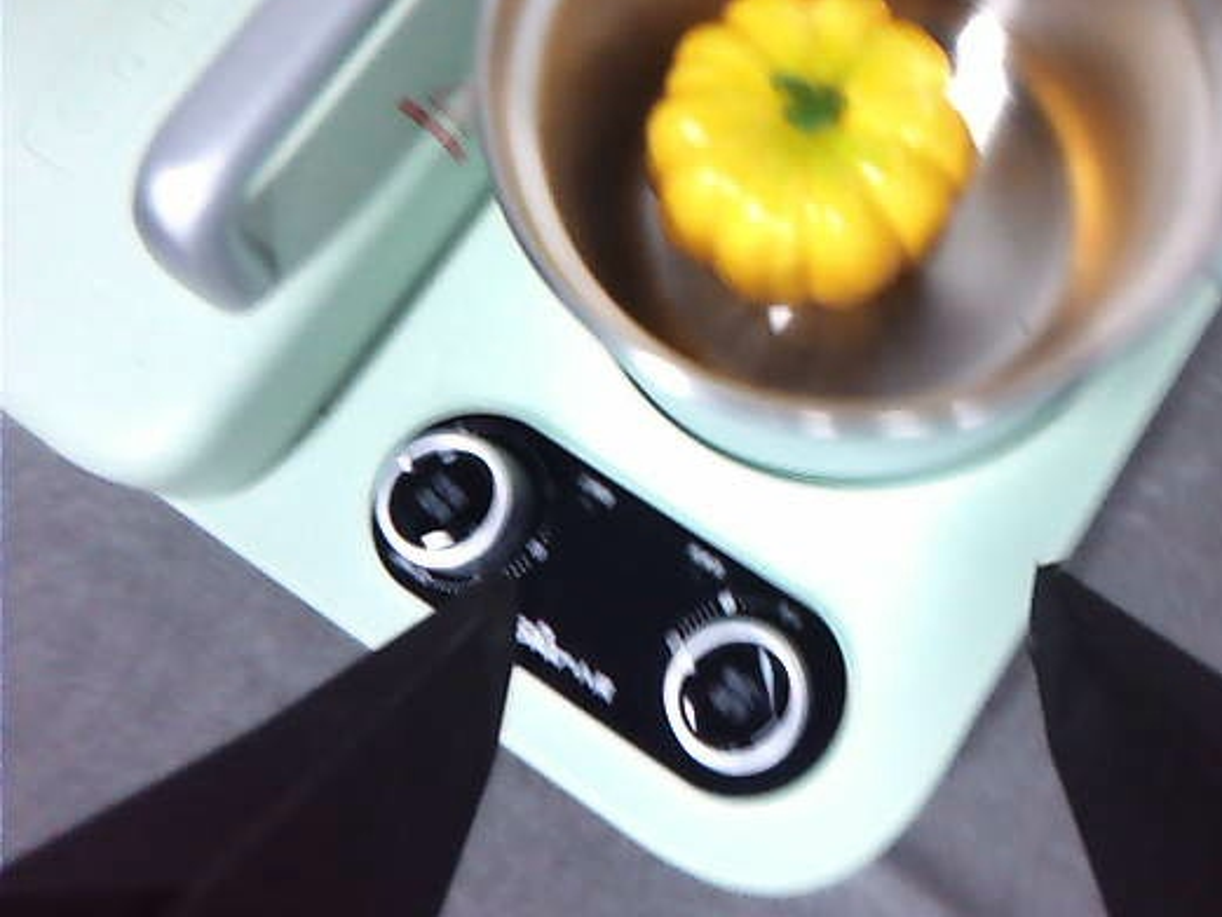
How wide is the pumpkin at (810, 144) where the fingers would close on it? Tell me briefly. Approximately 8 centimetres.
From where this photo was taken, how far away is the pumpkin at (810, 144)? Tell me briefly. Estimated at 24 centimetres.
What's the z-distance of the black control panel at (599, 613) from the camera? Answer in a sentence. It's roughly 27 centimetres from the lens.
